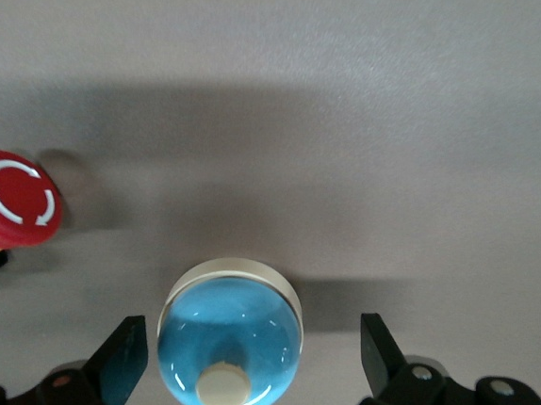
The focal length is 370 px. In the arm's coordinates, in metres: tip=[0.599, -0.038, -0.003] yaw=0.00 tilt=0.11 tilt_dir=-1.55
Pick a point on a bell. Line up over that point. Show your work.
Bell: at (231, 342)
Going straight down, the gripper lands at: (253, 321)
Offset right in the image: about -0.007 m
Offset up in the image: about 0.009 m (measured in the arm's xy plane; from this camera angle, the point appears below the landing spot)
Image right, in the arm's axes = (cos(yaw), sin(yaw)) = (cos(0.00), sin(0.00)) = (1.000, 0.000)
Image up, in the arm's axes = (-sin(yaw), cos(yaw)) = (0.000, 1.000)
Move = offset right * image right + offset up * image up = -0.007 * (1.000, 0.000) + 0.009 * (0.000, 1.000) = (-0.007, 0.009) m
New position = tip + move = (0.599, -0.038) + (-0.007, 0.009) = (0.592, -0.029) m
Length of the move = sqrt((-0.007)^2 + 0.009^2) = 0.011 m
Lined up before the move (within 0.02 m)? 0.011 < 0.02, so yes
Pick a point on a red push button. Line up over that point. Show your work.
Red push button: at (12, 198)
Going straight down, the gripper lands at: (253, 321)
Offset right in the image: about -0.084 m
Offset up in the image: about 0.063 m
Image right, in the arm's axes = (cos(yaw), sin(yaw)) = (cos(0.00), sin(0.00)) = (1.000, 0.000)
Image up, in the arm's axes = (-sin(yaw), cos(yaw)) = (0.000, 1.000)
Move = offset right * image right + offset up * image up = -0.084 * (1.000, 0.000) + 0.063 * (0.000, 1.000) = (-0.084, 0.063) m
New position = tip + move = (0.599, -0.038) + (-0.084, 0.063) = (0.515, 0.025) m
Length of the move = sqrt((-0.084)^2 + 0.063^2) = 0.105 m
Lined up before the move (within 0.02 m)? 0.105 >= 0.02, so no
